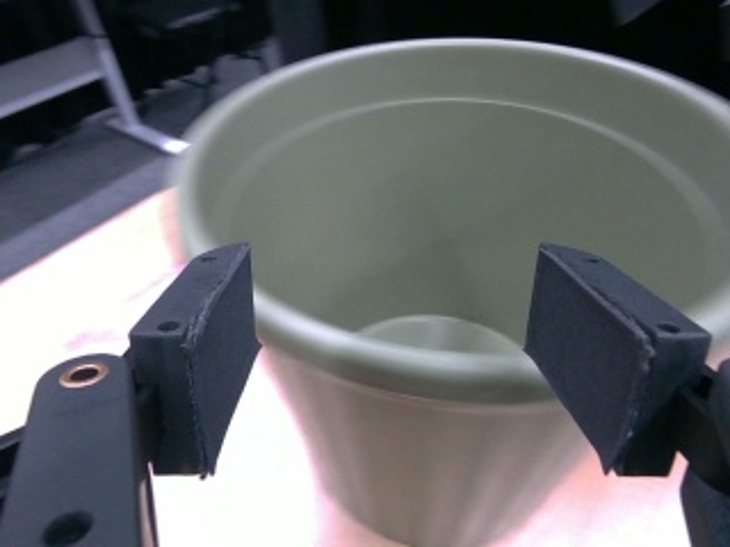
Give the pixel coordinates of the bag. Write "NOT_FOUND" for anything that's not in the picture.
NOT_FOUND

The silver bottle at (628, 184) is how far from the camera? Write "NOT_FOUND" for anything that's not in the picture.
NOT_FOUND

Point to the pot. Write "NOT_FOUND" for anything that's not in the picture.
(509, 147)

